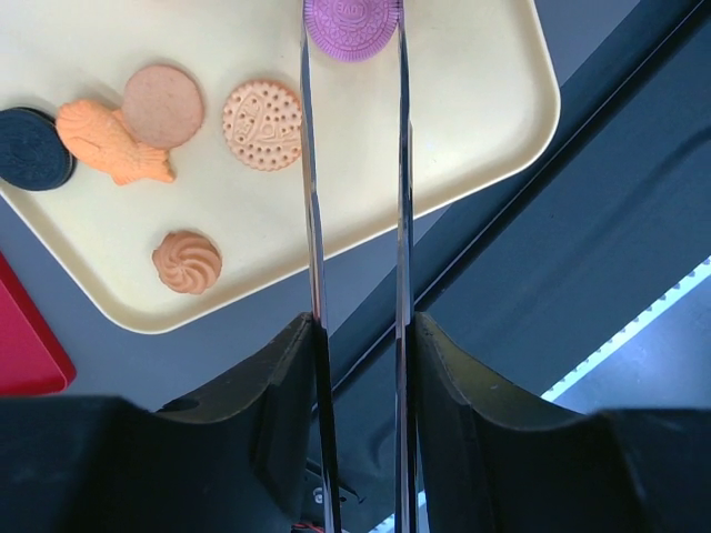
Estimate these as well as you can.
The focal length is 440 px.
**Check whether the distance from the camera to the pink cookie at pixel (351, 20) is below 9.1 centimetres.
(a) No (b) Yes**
a

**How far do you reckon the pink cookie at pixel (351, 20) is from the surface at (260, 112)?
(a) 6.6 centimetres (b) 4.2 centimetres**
a

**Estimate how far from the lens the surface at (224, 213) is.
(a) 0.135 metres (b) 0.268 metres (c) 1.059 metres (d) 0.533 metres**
b

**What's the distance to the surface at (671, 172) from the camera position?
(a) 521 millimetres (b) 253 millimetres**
b

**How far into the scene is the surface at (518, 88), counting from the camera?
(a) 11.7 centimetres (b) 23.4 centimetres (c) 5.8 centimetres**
b

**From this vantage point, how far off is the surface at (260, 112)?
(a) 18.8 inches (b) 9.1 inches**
b

